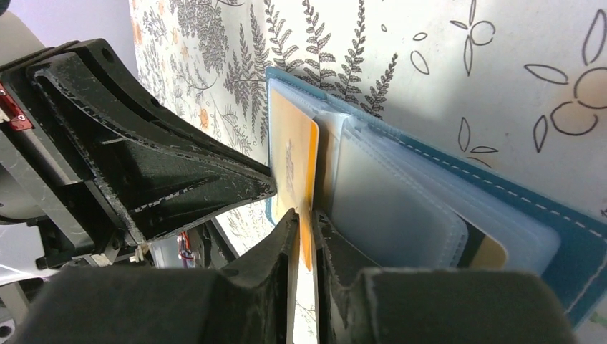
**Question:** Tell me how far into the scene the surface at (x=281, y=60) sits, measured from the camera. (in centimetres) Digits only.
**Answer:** 16.8

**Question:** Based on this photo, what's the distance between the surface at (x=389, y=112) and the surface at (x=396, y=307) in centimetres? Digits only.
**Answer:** 9.8

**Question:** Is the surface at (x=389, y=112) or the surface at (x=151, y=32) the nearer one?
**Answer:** surface at (x=389, y=112)

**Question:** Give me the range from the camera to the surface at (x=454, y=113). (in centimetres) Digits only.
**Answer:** 9.8

